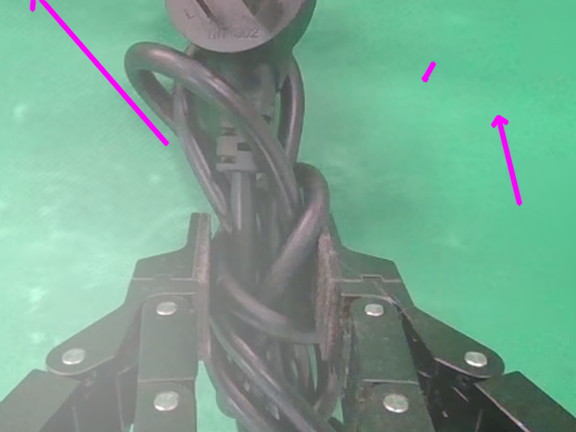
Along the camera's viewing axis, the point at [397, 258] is 0.200 meters out.
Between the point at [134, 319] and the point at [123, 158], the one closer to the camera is the point at [134, 319].
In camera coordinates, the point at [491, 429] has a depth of 0.105 meters.
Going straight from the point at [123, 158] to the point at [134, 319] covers 0.080 meters.
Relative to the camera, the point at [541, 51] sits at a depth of 0.194 meters.
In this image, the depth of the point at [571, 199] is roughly 0.203 meters.
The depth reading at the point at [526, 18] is 0.192 meters.
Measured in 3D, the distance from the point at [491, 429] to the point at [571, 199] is 0.121 meters.
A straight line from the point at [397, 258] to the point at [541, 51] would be 0.079 meters long.
